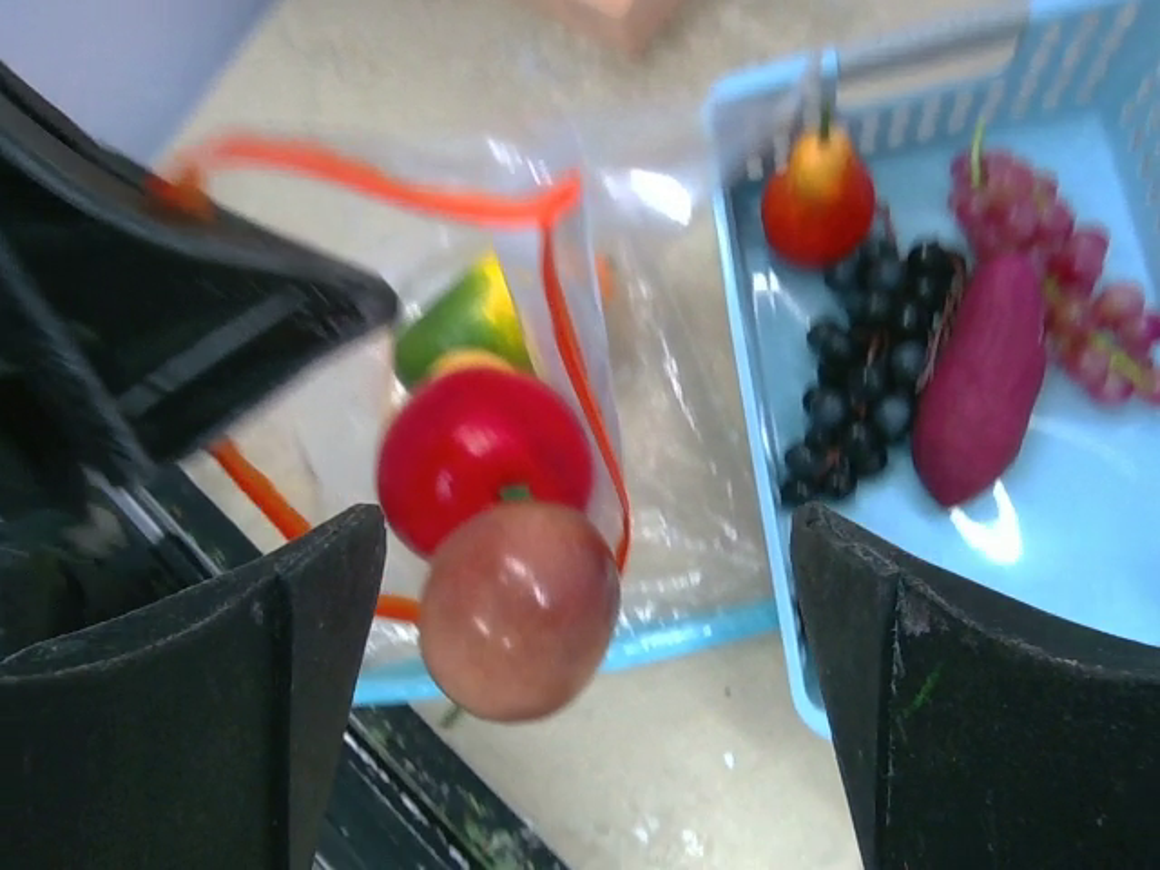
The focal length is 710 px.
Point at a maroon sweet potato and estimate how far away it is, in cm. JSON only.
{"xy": [976, 399], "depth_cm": 30.9}
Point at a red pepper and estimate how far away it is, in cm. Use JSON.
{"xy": [481, 434], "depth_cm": 23.6}
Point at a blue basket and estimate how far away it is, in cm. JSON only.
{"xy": [1073, 100], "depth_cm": 35.3}
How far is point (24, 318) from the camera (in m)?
0.132
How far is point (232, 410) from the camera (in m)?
0.181
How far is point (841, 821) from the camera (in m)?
0.336
